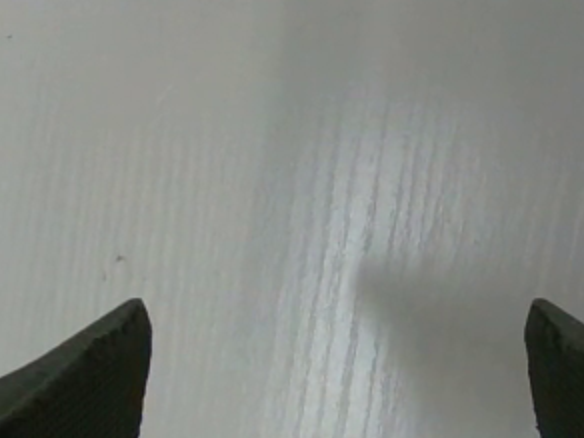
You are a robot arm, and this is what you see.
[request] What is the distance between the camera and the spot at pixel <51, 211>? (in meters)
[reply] 0.237 m.
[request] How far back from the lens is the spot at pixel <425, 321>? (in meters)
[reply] 0.185 m.
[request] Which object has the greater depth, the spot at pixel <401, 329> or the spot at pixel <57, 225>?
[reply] The spot at pixel <57, 225>.
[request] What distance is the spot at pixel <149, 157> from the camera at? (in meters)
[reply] 0.221 m.
